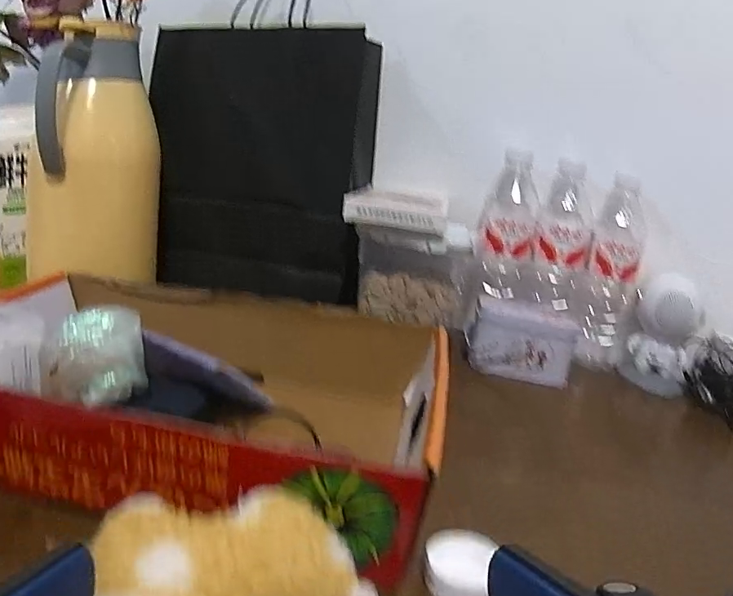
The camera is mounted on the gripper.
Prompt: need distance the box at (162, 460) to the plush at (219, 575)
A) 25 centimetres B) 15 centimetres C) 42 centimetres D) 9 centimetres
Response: D)

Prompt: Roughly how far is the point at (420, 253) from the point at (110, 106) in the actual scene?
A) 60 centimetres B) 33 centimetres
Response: B)

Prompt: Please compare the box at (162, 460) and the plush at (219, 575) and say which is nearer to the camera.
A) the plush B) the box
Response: A)

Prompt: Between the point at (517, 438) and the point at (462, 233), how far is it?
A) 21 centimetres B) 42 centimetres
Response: A)

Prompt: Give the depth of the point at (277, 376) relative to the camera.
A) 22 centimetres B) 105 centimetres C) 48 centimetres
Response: C)

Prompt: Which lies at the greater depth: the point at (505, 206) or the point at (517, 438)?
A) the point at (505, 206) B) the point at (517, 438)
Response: A)

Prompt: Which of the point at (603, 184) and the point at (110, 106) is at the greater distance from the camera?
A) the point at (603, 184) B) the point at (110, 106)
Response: A)

